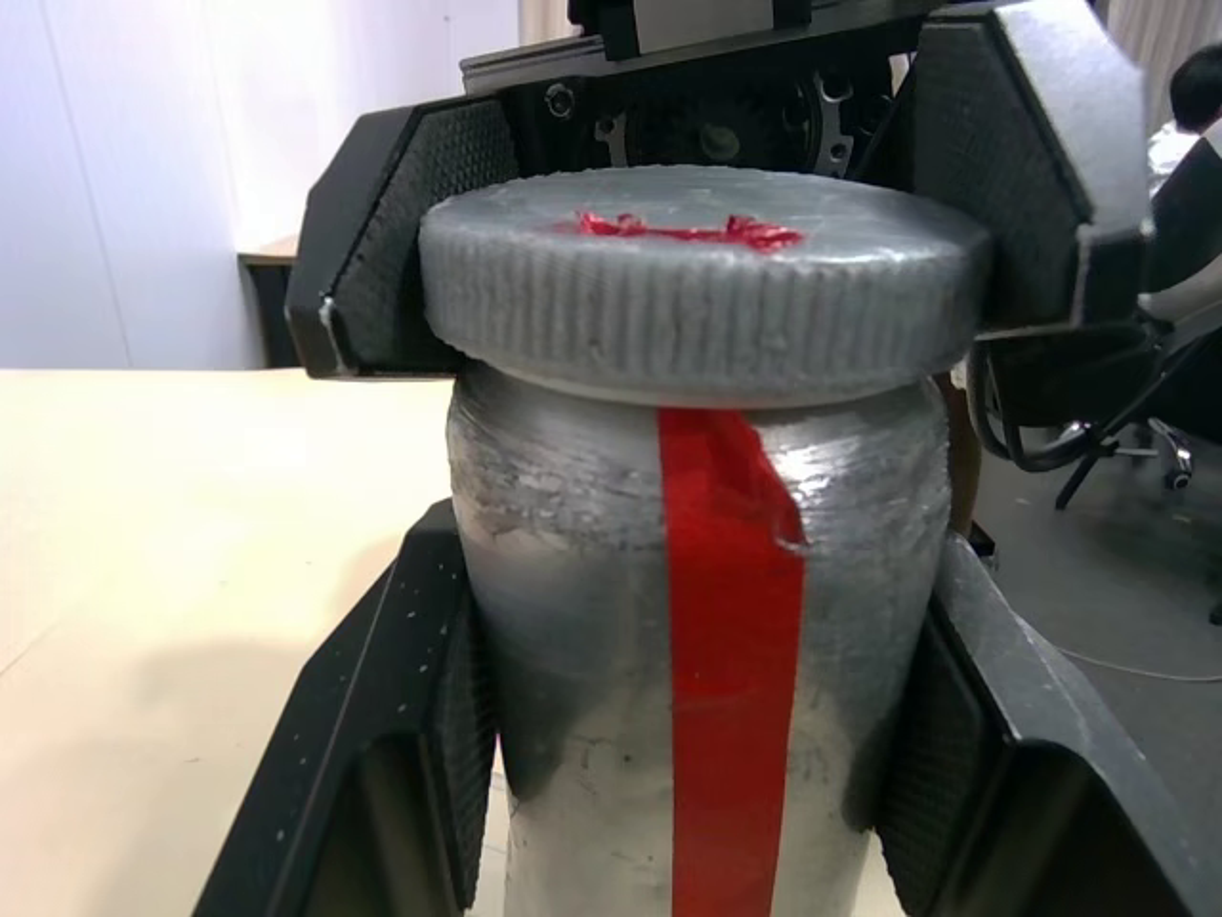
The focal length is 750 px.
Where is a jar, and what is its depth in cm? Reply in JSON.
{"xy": [697, 633], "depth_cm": 5.8}
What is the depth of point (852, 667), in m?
0.062
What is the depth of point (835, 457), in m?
0.057
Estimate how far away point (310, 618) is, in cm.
32.5
